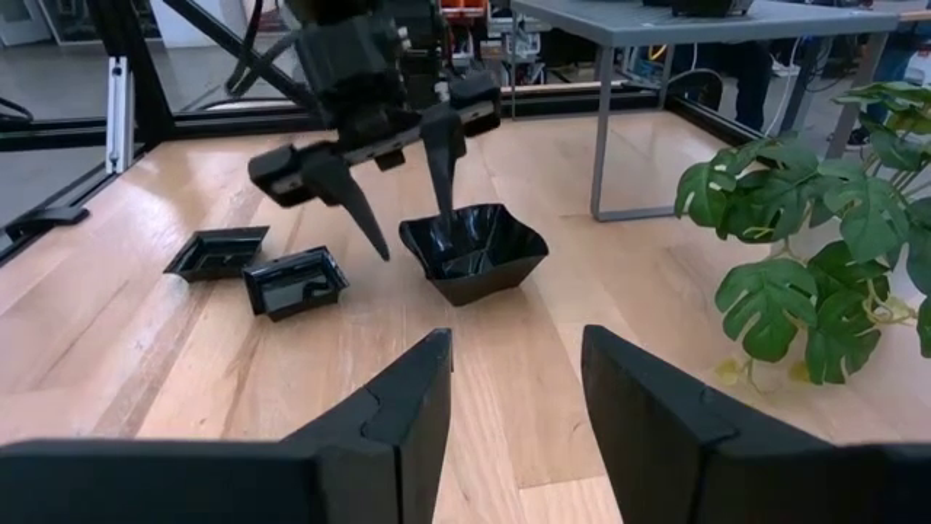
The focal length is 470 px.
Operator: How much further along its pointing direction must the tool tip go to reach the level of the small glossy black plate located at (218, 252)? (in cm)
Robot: 25.4 cm
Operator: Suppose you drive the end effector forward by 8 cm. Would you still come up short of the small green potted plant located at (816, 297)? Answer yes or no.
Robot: yes
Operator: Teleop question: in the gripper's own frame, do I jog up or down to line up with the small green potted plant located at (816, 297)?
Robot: down
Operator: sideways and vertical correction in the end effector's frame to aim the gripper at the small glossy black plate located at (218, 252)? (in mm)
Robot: left: 204 mm, down: 66 mm
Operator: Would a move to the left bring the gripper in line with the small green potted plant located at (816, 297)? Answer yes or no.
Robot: no
